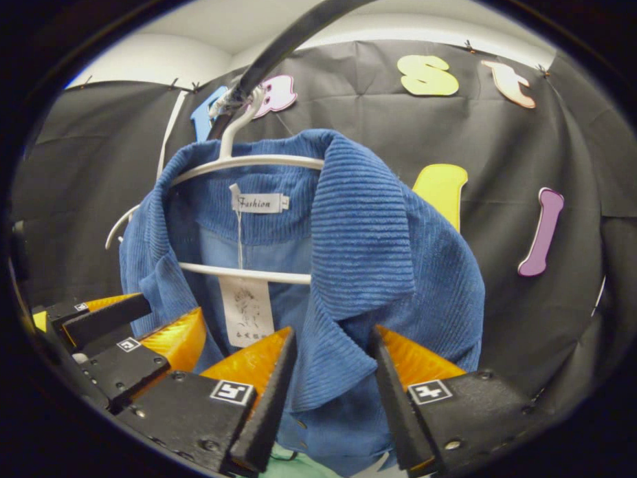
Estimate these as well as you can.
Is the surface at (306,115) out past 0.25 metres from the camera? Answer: yep
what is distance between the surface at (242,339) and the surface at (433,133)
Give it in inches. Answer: 26.0 inches
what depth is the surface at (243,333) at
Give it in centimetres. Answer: 17.9 centimetres
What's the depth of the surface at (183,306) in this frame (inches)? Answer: 5.9 inches
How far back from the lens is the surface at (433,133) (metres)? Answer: 0.484 metres
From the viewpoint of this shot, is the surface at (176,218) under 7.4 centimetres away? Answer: nope
